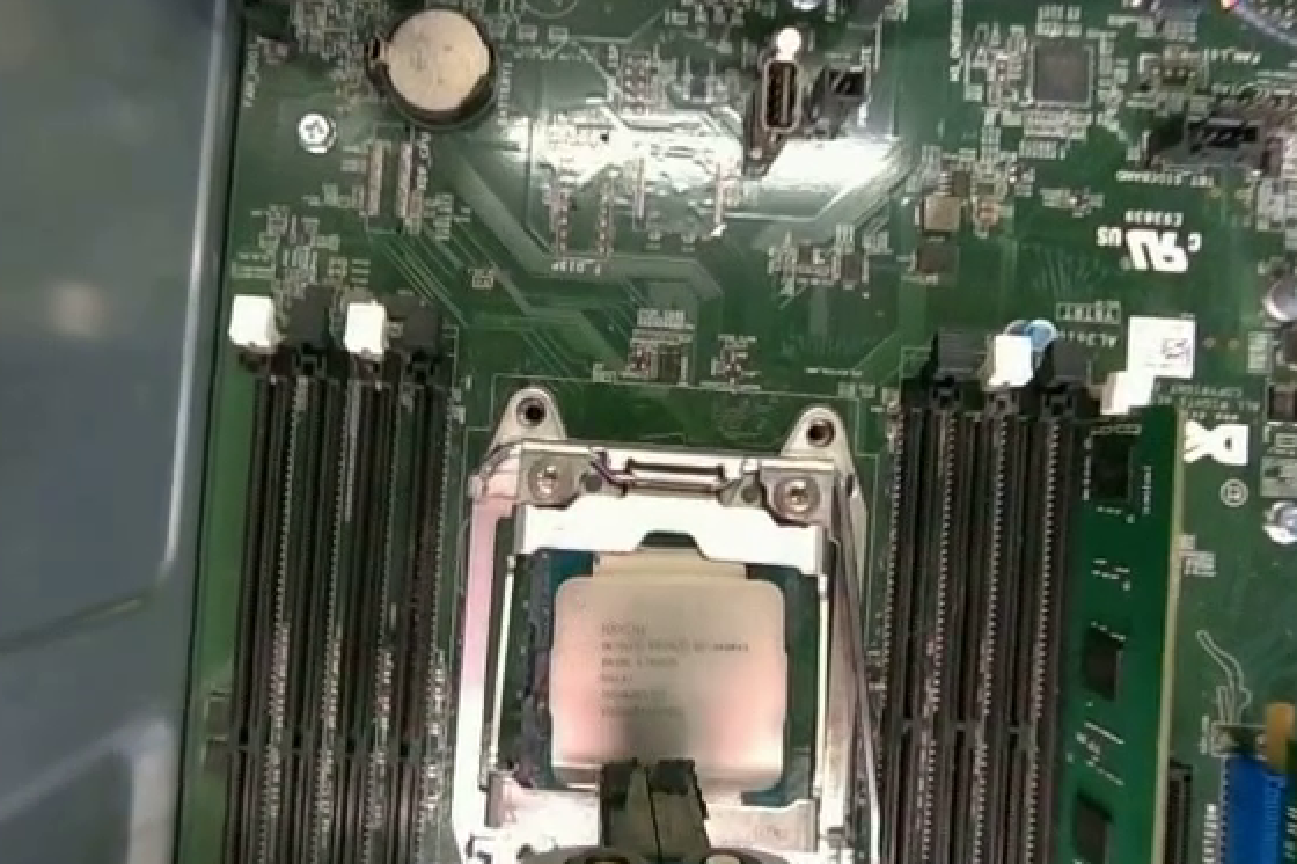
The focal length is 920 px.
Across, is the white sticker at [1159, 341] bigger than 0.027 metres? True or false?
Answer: False.
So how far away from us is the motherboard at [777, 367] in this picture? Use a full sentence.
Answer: The motherboard at [777, 367] sits 0.179 metres from the camera.
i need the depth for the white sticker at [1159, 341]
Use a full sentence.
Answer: From the viewpoint of this photo, the white sticker at [1159, 341] is 0.179 metres away.
